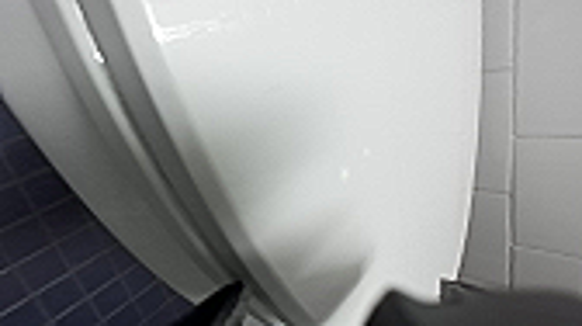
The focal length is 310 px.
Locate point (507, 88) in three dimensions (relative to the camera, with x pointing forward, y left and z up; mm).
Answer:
(375, -268, 101)

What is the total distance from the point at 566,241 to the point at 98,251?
658mm

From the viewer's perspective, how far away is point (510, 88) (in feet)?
1.221

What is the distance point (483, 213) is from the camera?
43.5cm

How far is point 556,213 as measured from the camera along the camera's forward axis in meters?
0.384

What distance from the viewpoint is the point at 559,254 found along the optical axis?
39.9cm

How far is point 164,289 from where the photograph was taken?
574 millimetres

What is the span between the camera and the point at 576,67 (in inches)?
13.27

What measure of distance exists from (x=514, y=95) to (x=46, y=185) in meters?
0.627

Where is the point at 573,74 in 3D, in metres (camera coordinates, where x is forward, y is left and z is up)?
(0.339, -0.315, 0.107)

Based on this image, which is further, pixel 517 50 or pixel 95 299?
pixel 95 299

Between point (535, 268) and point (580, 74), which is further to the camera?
point (535, 268)

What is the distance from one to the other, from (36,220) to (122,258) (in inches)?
5.48

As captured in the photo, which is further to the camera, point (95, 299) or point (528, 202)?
point (95, 299)

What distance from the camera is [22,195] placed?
41.7cm

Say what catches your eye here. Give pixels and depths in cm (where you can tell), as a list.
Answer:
- dark tiled floor [53, 261]: 44.5 cm
- lid [330, 147]

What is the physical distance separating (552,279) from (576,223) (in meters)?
0.089

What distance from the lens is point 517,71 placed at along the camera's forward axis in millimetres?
364
